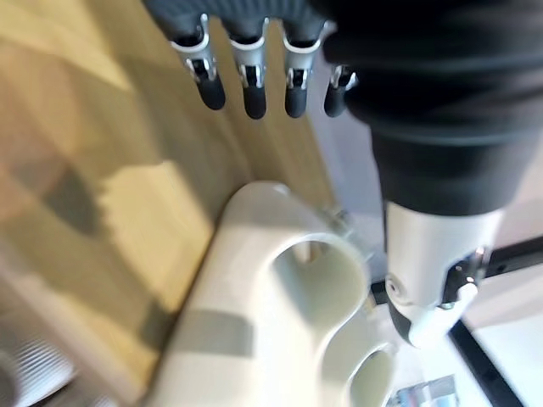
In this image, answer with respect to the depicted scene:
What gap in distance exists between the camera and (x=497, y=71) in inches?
2.50

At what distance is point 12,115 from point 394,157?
15.5cm

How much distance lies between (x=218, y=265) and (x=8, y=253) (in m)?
0.11

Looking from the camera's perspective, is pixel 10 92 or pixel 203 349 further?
pixel 203 349

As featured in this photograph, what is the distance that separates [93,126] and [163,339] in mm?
132

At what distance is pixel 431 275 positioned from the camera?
0.385ft

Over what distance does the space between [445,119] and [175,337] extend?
0.18 metres

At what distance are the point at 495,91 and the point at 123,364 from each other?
7.28 inches

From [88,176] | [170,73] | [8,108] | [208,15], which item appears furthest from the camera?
[170,73]

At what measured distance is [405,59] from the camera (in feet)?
0.20

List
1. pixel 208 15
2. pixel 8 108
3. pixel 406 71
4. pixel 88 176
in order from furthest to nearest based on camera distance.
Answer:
1. pixel 88 176
2. pixel 8 108
3. pixel 208 15
4. pixel 406 71

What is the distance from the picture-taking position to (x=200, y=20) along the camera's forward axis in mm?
80

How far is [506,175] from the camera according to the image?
0.287ft

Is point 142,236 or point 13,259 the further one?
point 142,236

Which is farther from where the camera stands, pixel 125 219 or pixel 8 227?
pixel 125 219

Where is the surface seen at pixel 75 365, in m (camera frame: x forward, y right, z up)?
(0.121, -0.092, -0.067)

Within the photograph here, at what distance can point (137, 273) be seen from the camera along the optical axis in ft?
0.52

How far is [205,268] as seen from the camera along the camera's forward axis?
19.9 cm

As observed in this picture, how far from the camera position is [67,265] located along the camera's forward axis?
12.2 cm

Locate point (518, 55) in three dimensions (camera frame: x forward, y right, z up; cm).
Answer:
(6.0, 5.5, 3.7)

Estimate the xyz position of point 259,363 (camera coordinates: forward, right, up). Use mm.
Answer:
(170, -11, -92)

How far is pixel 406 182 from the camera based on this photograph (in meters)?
0.10

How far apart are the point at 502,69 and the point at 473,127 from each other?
0.01m
